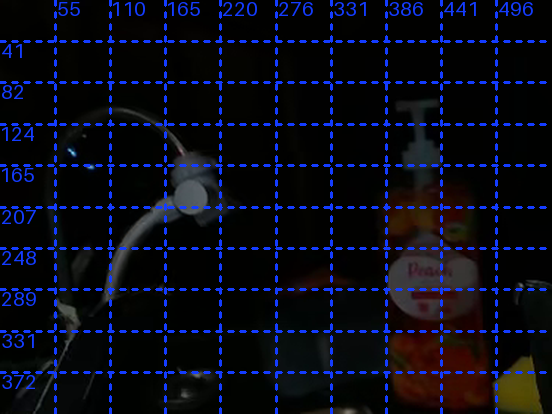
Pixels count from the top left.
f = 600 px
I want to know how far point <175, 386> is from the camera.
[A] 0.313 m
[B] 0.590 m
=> [B]
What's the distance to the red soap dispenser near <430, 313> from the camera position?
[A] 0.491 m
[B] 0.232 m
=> [A]
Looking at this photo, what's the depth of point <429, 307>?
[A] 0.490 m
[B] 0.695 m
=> [A]
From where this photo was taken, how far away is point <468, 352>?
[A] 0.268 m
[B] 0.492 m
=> [B]
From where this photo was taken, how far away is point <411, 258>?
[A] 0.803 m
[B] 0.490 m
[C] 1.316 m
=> [B]
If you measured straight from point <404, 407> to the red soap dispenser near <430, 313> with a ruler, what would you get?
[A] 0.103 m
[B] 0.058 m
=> [A]
